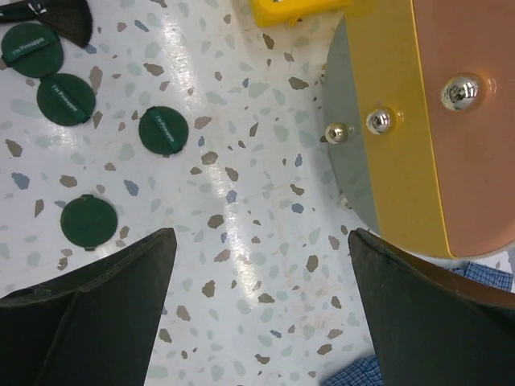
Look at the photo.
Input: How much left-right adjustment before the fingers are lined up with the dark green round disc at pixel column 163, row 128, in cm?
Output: 10.4 centimeters to the left
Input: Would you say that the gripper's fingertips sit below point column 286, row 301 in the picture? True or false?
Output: false
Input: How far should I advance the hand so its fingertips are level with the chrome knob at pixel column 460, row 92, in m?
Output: 0.079 meters
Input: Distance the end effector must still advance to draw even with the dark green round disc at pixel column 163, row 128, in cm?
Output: 18.5 centimeters
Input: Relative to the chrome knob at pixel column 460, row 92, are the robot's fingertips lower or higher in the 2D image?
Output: lower
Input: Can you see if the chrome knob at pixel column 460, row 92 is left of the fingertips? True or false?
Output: false
